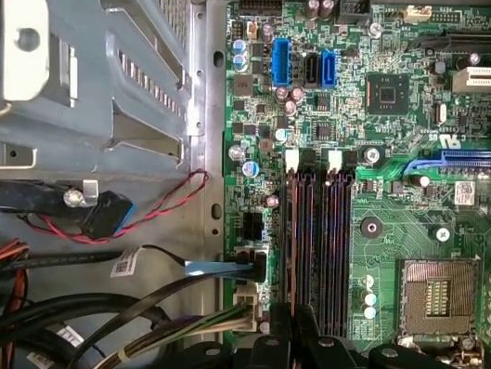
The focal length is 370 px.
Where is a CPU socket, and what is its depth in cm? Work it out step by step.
Position in the image: (438, 296)
Endpoints: (401, 297), (475, 297)
Apparent size = 475 - 401 = 74 px
Physical size ~ 4.2 cm
Depth = focal length * physical size / apparent size = 370 * 4.2 / 74 = 21.0 cm
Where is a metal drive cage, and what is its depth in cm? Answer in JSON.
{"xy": [79, 68], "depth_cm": 7.4}
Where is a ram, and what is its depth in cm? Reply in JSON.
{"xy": [290, 236], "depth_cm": 19.5}
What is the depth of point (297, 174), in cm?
18.4
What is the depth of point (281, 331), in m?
0.132
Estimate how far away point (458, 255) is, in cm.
20.2
